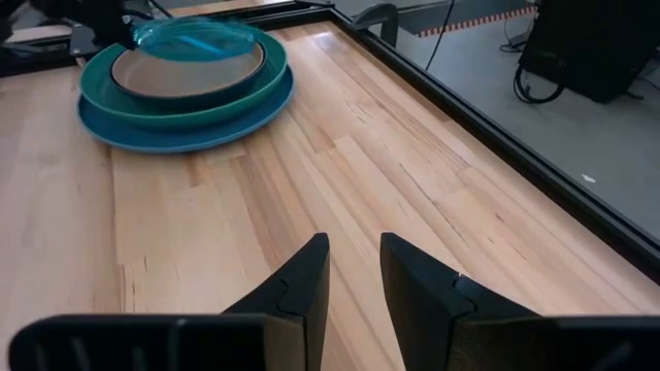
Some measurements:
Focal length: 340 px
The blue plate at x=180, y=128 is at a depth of 35.5 cm.
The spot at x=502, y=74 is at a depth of 214.3 cm.
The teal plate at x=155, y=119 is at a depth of 33.8 cm.
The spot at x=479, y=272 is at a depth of 27.4 cm.
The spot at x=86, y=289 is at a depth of 25.7 cm.
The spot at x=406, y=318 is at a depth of 8.5 cm.
